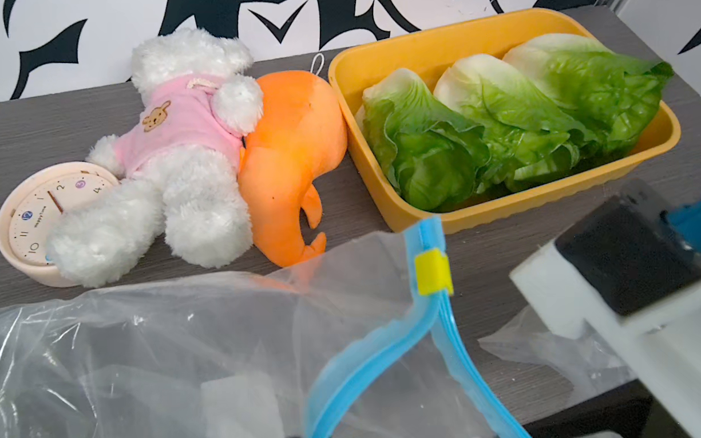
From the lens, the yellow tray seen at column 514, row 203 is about 15.8 inches away.
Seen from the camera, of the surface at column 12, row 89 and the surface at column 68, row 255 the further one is the surface at column 12, row 89.
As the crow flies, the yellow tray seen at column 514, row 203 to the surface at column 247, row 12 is 16.1 inches.
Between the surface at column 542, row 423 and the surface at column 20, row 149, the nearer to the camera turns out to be the surface at column 542, row 423.
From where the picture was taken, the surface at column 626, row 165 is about 17.3 inches away.
